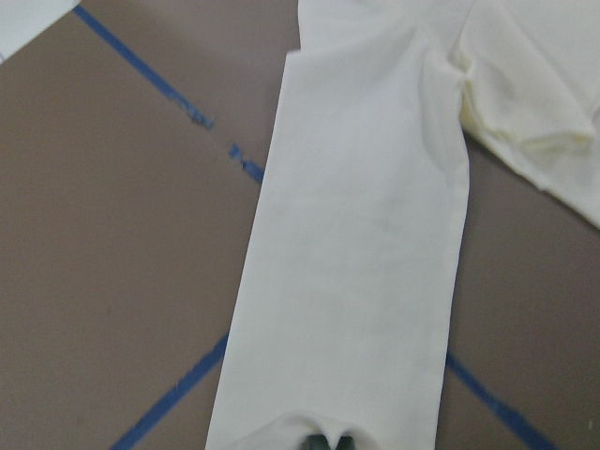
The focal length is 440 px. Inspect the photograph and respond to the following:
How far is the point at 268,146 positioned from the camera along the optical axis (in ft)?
1.13

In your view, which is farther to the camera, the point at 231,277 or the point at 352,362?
the point at 231,277

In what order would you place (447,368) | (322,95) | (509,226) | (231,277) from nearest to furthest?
(447,368), (509,226), (231,277), (322,95)

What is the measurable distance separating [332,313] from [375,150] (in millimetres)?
124

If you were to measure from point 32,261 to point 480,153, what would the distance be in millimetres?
349

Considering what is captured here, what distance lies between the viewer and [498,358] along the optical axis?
0.25 m

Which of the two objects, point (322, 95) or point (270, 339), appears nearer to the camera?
point (270, 339)

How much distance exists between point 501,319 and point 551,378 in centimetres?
3.9

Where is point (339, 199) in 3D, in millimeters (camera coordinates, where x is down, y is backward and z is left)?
(-20, -310, -28)

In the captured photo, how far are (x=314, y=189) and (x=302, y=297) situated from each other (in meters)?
0.08

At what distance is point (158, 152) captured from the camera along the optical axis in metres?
0.36

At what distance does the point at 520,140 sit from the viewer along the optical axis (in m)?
0.29

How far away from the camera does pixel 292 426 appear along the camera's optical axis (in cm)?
25.5

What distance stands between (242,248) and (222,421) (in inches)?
4.44

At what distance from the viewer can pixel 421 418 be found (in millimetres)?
244

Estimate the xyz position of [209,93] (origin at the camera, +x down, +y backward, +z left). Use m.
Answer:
(-0.117, -0.380, 0.079)

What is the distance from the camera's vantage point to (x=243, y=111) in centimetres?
36.4

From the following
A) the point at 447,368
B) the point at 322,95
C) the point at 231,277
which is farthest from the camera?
the point at 322,95

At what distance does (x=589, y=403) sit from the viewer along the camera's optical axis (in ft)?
0.76

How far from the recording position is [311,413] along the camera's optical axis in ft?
0.84

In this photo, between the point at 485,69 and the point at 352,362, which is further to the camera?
the point at 485,69

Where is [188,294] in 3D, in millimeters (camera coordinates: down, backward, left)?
(47, -305, 78)

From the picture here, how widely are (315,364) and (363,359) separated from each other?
1.16 inches
